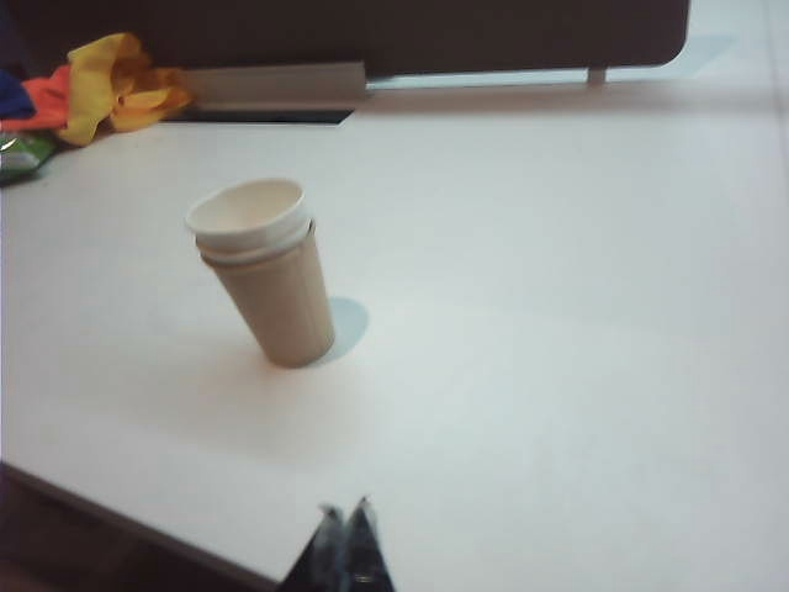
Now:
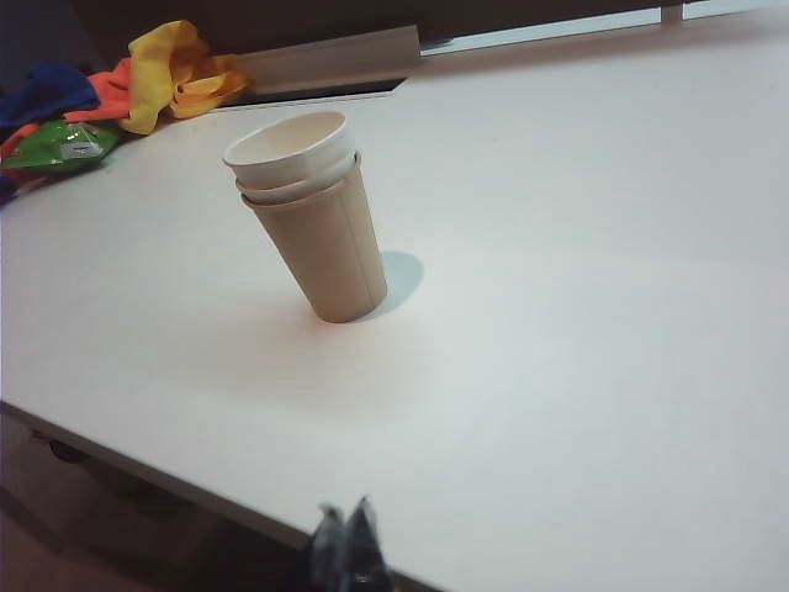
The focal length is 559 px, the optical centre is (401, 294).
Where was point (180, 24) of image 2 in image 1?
[124, 37]
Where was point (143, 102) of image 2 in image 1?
[82, 113]
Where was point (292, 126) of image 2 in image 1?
[251, 187]
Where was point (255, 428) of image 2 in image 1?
[210, 474]
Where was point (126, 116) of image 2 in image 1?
[63, 126]
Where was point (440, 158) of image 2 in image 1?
[384, 203]
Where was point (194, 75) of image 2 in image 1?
[135, 86]
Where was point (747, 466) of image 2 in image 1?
[632, 516]
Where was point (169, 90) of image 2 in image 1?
[109, 101]
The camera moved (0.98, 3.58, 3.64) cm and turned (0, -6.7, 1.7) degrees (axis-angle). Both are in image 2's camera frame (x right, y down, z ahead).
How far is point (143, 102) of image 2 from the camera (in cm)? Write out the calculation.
In image 1: (82, 113)
Lens distortion: small
With the camera's turn undone = (82, 113) rotated by (0, 6.7, -1.7) degrees = (159, 131)
Disparity in y = 131 - 102 = 29 px
Pixels from centre = 131 - 294 = -163 px
Depth = (focal length * move down - pixels from centre * move ahead) / disparity = (559 * 3.58 - (-163) * 3.64) / 29 = (2001.22 - (-593.32)) / 29 = 2594.54 / 29 = 89.5 cm
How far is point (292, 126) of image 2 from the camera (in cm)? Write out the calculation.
In image 1: (251, 187)
Lens distortion: small
With the camera's turn undone = (251, 187) rotated by (0, 6.7, -1.7) degrees = (316, 193)
Disparity in y = 193 - 126 = 67 px
Pixels from centre = 193 - 294 = -101 px
Depth = (focal length * move down - pixels from centre * move ahead) / disparity = (559 * 3.58 - (-101) * 3.64) / 67 = (2001.22 - (-367.64)) / 67 = 2368.86 / 67 = 35.4 cm
